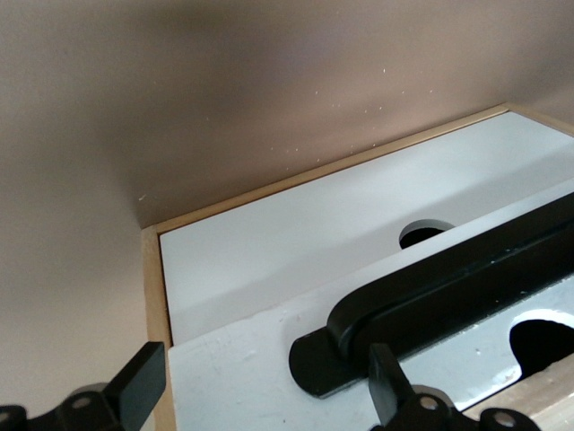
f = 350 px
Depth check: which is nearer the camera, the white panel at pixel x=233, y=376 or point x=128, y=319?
white panel at pixel x=233, y=376

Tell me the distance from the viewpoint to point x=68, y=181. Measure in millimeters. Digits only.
219

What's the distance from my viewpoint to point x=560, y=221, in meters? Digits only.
0.193

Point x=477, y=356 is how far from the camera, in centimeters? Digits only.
17.2

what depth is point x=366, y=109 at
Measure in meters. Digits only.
0.273

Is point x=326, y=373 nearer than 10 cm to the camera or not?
nope

